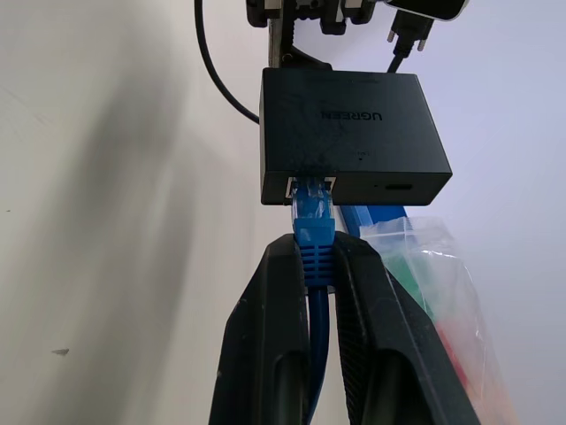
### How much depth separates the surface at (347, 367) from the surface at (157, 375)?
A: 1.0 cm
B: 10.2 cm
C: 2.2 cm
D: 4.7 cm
B

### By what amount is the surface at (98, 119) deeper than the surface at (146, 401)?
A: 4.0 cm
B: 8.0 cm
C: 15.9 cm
A

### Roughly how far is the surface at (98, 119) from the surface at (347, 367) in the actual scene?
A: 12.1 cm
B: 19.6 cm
B

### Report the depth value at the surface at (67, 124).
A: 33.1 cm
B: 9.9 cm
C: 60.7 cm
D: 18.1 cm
D

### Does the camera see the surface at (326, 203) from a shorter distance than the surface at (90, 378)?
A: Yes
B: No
A

